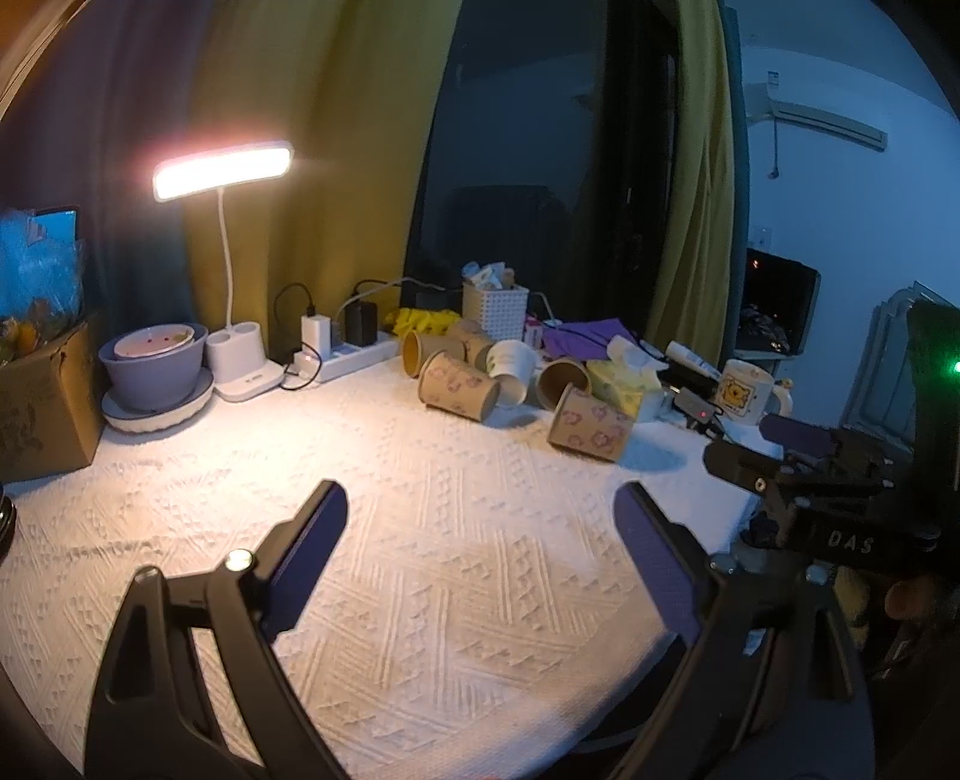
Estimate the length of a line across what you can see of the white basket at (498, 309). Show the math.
Real size ≈ 12.1 cm
Opposite edges: (462, 311), (525, 313)
Size in the image = √((525 − 462)² + (313 − 311)²) = 63 px
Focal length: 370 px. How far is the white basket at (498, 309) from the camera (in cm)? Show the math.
Depth = focal length × real size ÷ size in the image = 370 × 12.1 ÷ 63 = 71.1 cm
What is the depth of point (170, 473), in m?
0.26
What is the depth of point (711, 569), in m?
0.07
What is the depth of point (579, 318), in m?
1.32
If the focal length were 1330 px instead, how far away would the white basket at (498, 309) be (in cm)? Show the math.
Depth = focal length × real size ÷ size in the image = 1330 × 12.1 ÷ 63 = 255.4 cm
